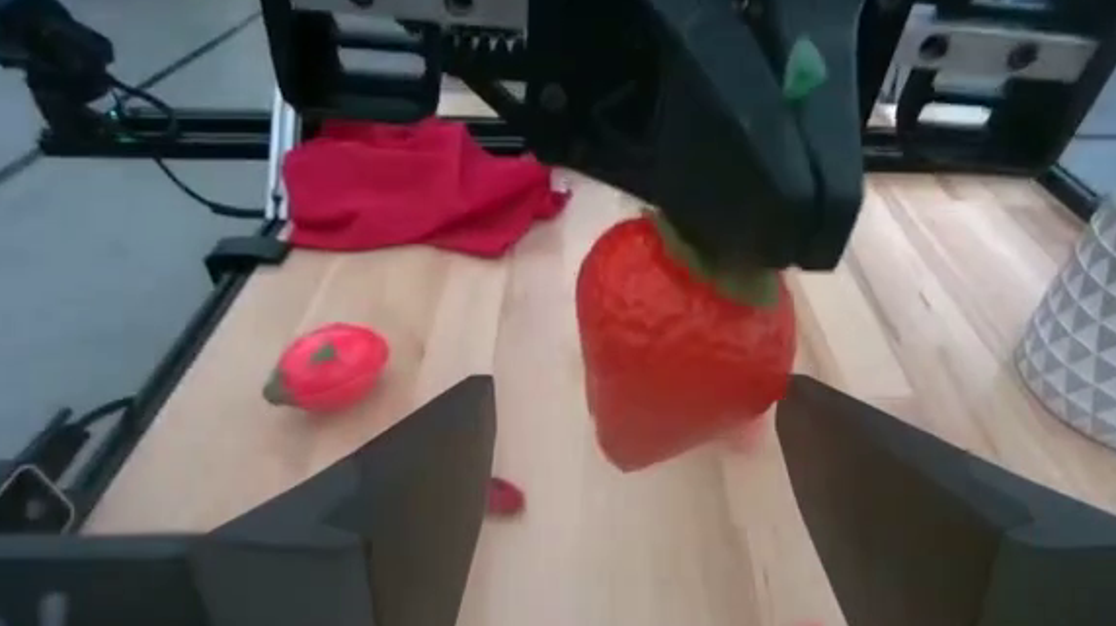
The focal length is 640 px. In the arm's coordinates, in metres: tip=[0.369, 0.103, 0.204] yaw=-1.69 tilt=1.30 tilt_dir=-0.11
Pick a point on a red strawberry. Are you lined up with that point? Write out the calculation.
Red strawberry: at (683, 338)
Going straight down, the gripper lands at: (647, 393)
Error right in the picture: about 0.005 m
Error up in the picture: about -0.004 m
Picture right, in the arm's axes = (cos(yaw), sin(yaw)) = (cos(-1.69), sin(-1.69)) = (-0.119, -0.993)
Picture up, in the arm's axes = (-sin(yaw), cos(yaw)) = (0.993, -0.119)
Move = error right * picture right + error up * picture up = 0.005 * (-0.119, -0.993) + (-0.004) * (0.993, -0.119) = (-0.005, -0.004) m
New position = tip + move = (0.369, 0.103) + (-0.005, -0.004) = (0.364, 0.099) m
Length of the move = sqrt((-0.005)^2 + (-0.004)^2) = 0.006 m
Lined up (within 0.02 m)? 0.006 < 0.02, so yes
